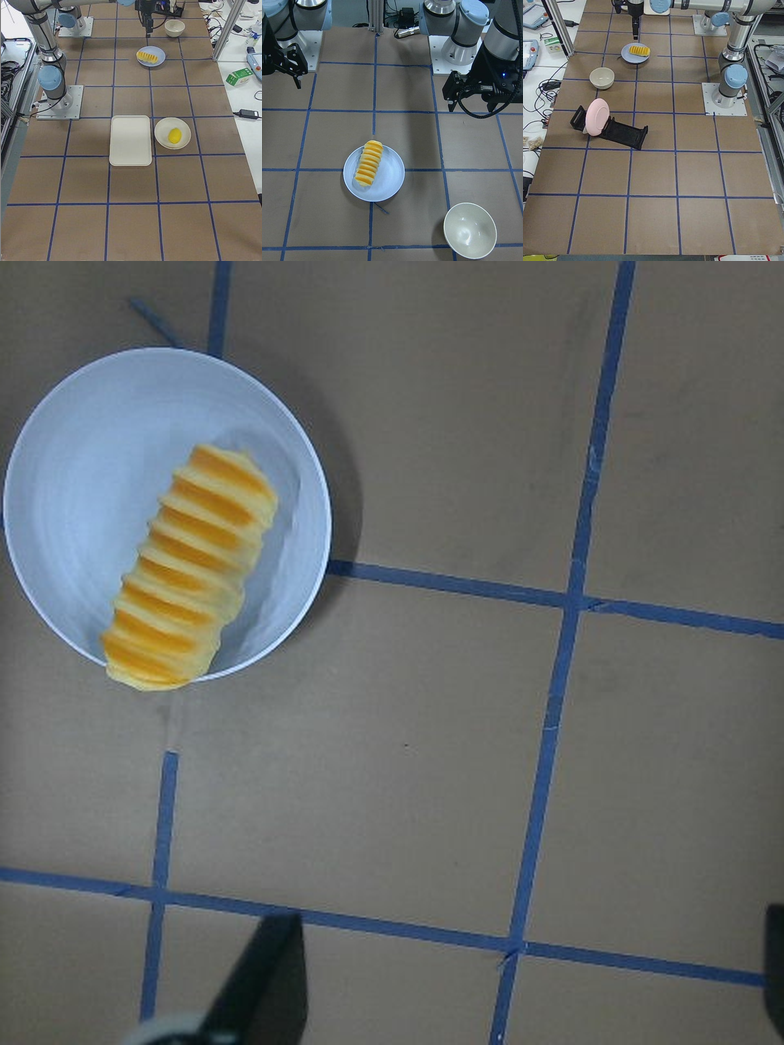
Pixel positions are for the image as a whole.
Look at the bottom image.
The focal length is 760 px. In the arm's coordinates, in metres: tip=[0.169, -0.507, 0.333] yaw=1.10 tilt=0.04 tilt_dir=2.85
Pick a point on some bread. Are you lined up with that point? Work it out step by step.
Bread: pixel (192, 569)
Where the gripper would land: (496, 702)
Gap right in the image ≈ -0.176 m
Gap up in the image ≈ 0.089 m
Image right, in the arm's axes = (cos(yaw), sin(yaw)) = (cos(1.10), sin(1.10)) = (0.454, 0.891)
Image up, in the arm's axes = (-sin(yaw), cos(yaw)) = (-0.891, 0.454)
Move = gap right * image right + gap up * image up = -0.176 * (0.454, 0.891) + 0.089 * (-0.891, 0.454) = (-0.159, -0.116) m
Target = tip + move = (0.169, -0.507) + (-0.159, -0.116) = (0.010, -0.623) m
Length of the move = sqrt((-0.159)^2 + (-0.116)^2) = 0.197 m
Lined up (within 0.02 m)? 0.197 >= 0.02, so no
